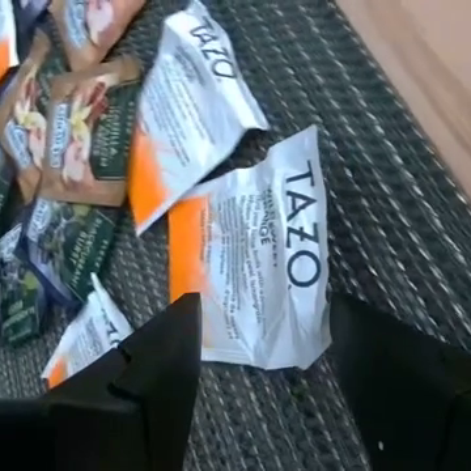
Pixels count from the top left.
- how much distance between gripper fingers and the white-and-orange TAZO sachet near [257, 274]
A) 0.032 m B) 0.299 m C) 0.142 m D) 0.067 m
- A
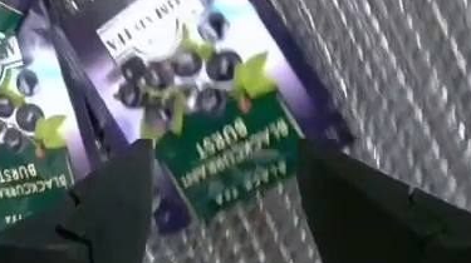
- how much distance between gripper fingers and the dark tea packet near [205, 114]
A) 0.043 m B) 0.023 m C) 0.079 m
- B
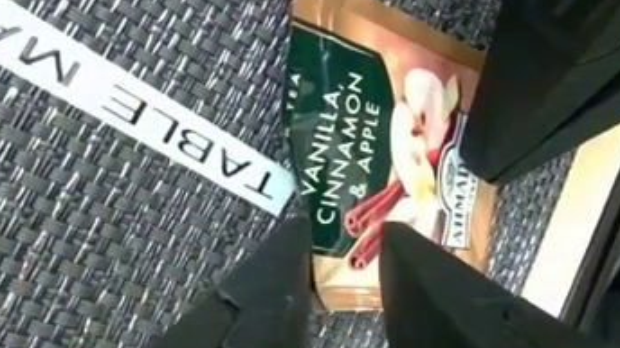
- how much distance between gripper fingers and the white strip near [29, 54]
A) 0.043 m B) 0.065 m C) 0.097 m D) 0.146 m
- B
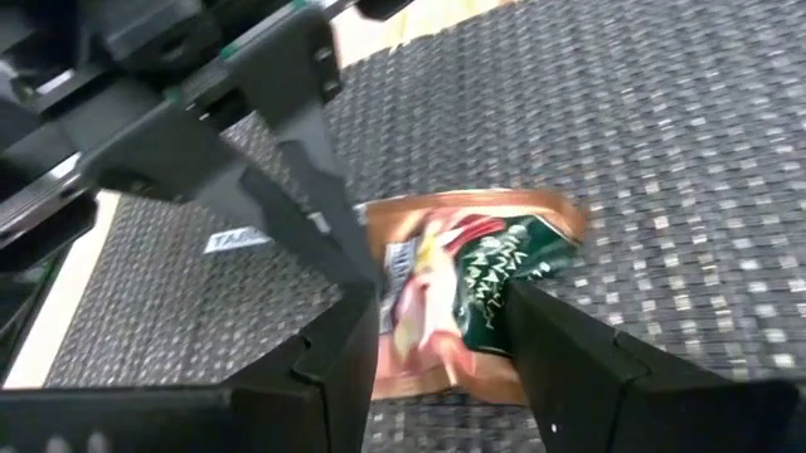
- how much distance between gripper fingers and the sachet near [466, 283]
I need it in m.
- 0.007 m.
